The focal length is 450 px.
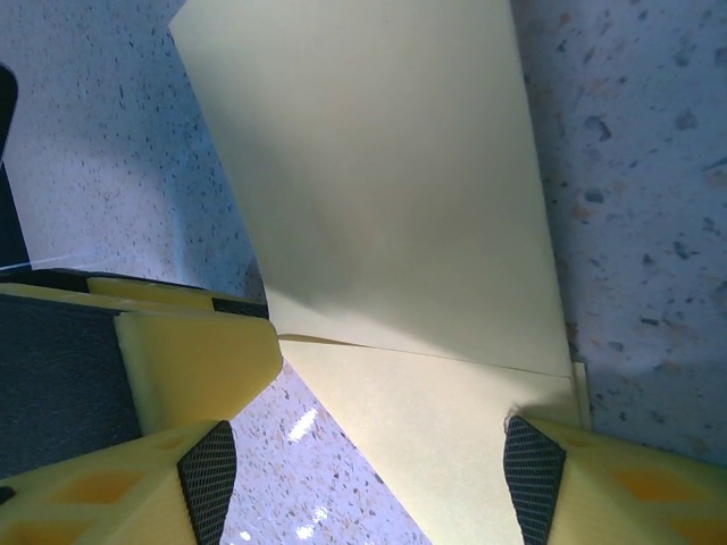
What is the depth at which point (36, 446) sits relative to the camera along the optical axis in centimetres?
8.3

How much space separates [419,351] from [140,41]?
165 mm

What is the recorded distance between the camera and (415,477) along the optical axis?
0.119 metres

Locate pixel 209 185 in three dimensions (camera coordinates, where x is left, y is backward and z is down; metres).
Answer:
(0.057, -0.163, -0.034)

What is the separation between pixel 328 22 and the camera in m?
0.098

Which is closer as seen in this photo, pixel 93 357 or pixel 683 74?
pixel 683 74

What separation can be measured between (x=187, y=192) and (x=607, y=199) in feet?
0.504

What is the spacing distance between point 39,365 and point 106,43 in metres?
0.178

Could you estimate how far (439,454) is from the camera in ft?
0.362

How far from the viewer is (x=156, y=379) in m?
0.086

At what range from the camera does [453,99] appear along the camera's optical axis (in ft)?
0.275

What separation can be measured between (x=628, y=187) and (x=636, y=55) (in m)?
0.019

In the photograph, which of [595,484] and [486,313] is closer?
[595,484]

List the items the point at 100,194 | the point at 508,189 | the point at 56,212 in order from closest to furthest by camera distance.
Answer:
the point at 508,189
the point at 100,194
the point at 56,212

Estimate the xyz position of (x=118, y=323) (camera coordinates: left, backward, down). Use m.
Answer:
(0.047, -0.084, 0.009)

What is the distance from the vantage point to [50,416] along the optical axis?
0.083 metres

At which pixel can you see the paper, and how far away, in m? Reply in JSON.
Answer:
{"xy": [385, 193], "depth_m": 0.100}

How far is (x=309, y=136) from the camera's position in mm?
113
